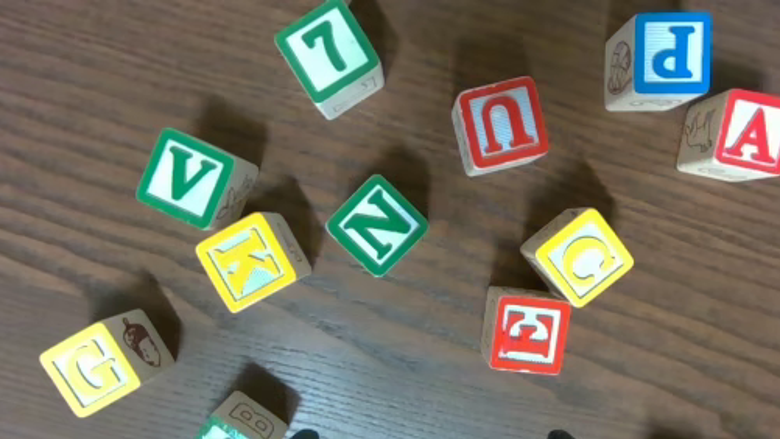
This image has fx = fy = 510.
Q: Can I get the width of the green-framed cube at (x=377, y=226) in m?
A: 0.030
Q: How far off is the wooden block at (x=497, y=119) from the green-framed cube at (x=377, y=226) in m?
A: 0.061
